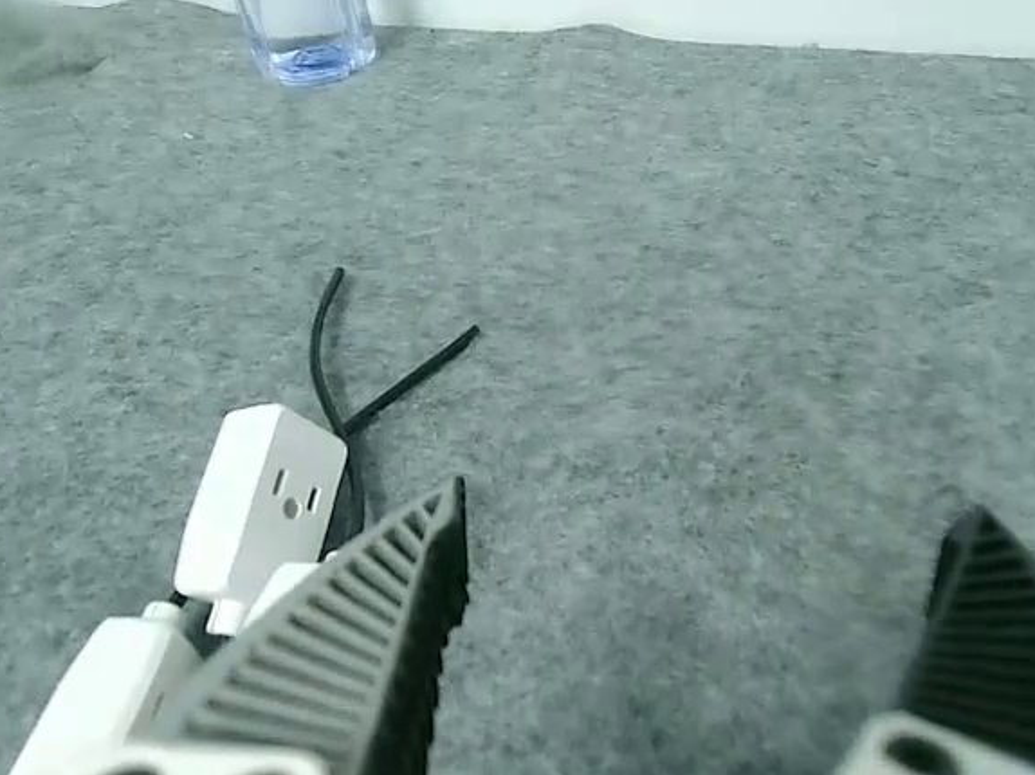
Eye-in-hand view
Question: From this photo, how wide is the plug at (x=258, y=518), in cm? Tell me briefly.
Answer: Somewhere near 3.2 cm.

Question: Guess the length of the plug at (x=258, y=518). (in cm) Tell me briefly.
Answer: Somewhere around 5.6 cm.

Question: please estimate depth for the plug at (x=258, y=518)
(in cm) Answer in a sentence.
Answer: It's 20.0 cm away.

